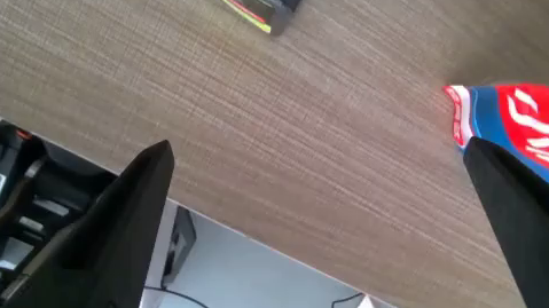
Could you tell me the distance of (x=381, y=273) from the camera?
0.952 feet

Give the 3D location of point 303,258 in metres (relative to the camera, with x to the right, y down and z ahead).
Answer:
(0.022, 0.079, 0.282)

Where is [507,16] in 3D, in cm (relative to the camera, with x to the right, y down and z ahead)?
(16.3, -9.6, 25.9)

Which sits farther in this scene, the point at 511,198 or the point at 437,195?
the point at 437,195

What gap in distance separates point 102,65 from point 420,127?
0.729ft

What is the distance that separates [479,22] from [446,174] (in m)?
0.11

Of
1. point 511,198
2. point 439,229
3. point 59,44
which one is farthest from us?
point 439,229

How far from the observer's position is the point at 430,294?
0.972 ft

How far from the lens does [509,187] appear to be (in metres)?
0.10

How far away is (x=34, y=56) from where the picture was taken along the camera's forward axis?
24.8 centimetres

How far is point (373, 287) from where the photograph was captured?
0.958ft

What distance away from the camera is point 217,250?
113.6cm

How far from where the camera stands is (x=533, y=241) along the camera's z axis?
89 mm

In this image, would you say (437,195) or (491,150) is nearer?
(491,150)

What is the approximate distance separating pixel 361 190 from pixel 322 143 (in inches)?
1.84

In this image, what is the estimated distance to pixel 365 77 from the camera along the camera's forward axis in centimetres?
26.2

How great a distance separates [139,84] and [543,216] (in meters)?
0.24

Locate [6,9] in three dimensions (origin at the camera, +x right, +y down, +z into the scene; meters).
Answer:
(-0.166, -0.089, 0.242)

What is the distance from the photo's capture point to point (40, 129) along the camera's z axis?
25.6cm

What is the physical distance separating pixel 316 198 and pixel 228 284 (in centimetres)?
96.8

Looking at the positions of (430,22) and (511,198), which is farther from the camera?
(430,22)

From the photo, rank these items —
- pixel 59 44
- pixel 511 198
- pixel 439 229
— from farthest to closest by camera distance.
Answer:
pixel 439 229, pixel 59 44, pixel 511 198

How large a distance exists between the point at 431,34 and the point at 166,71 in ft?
0.60
